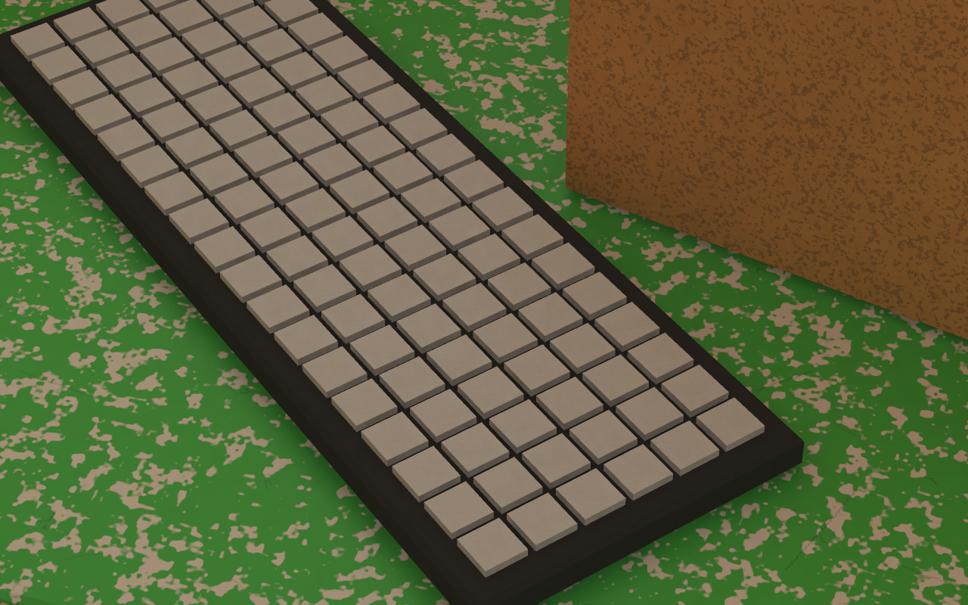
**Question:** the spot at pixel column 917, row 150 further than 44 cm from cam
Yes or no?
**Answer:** Yes

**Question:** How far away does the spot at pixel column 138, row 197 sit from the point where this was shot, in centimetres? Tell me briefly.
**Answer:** Roughly 84.7 cm.

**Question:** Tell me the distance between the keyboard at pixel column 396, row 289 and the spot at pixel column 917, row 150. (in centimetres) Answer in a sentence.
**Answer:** It comes to 18.6 cm.

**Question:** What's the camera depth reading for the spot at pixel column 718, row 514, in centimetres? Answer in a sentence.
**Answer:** I'd say 74.8 cm.

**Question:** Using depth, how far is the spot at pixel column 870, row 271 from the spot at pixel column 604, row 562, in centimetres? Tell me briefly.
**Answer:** Close to 15.9 cm.

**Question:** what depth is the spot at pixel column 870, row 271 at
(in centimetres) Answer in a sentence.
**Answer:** It's roughly 80.9 cm from the lens.

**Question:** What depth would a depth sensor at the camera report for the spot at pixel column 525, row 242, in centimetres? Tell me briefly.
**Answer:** Depth: 82.2 cm.

